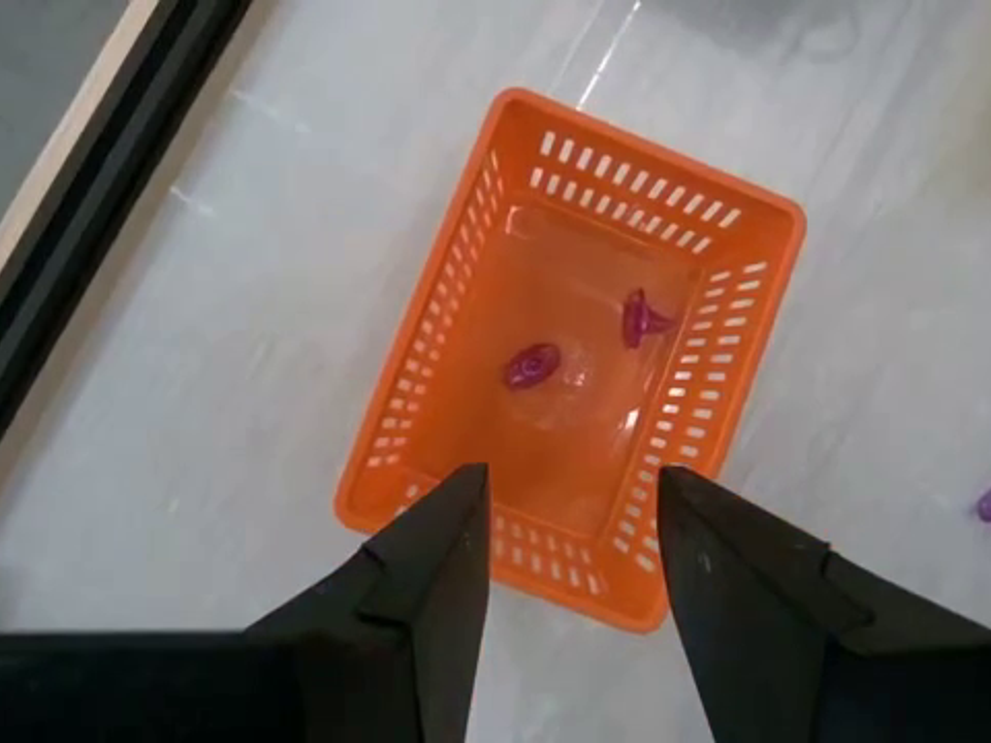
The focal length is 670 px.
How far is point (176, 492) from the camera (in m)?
0.26
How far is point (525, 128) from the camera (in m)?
0.23
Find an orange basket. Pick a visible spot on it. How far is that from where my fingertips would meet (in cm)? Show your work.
Where the fingertips would meet: at (577, 495), depth ≈ 11.0 cm
Orange basket: at (570, 393), depth ≈ 27.1 cm
Ahead = object depth − fingertip depth = 27.1 − 11.0 = 16.1 cm
Right of the fingertips ≈ 1.2 cm
Down from the fingertips ≈ -1.3 cm
Distance = √(ahead² + right² + down²) = √(16.1² + 1.2² + (-1.3)²) = 16.2 cm
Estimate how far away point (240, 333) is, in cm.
26.7
